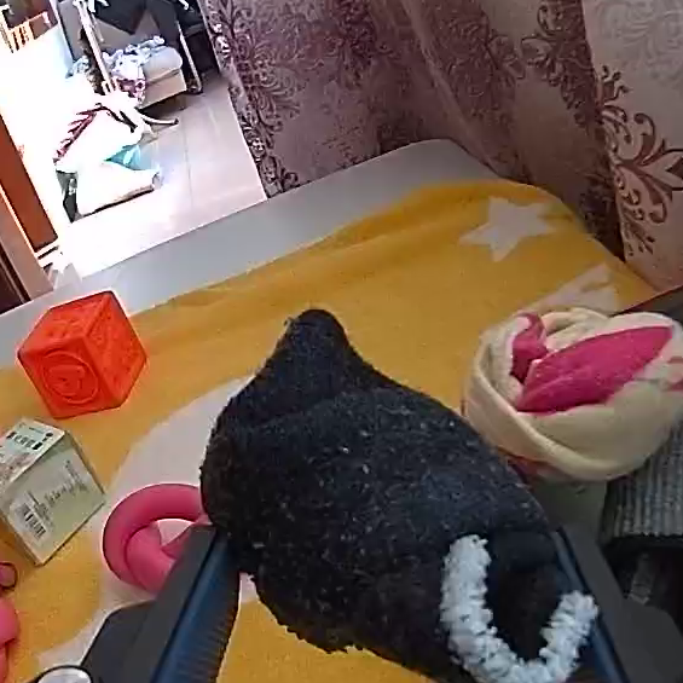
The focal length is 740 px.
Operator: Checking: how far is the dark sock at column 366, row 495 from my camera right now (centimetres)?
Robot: Roughly 10.6 centimetres.
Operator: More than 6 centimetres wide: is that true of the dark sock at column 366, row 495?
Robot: No.
